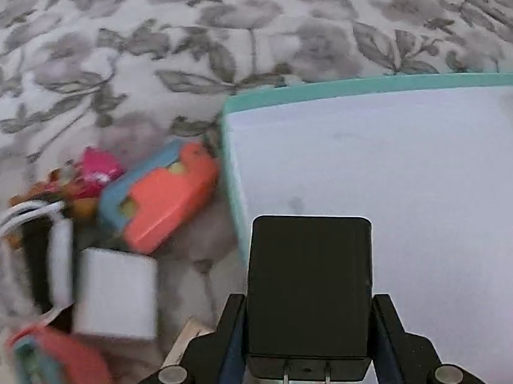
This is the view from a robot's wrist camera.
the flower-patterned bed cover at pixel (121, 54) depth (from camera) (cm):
25.4
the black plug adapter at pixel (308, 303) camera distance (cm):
11.4
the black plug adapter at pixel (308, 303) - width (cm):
3.8
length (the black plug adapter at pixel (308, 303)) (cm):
5.4
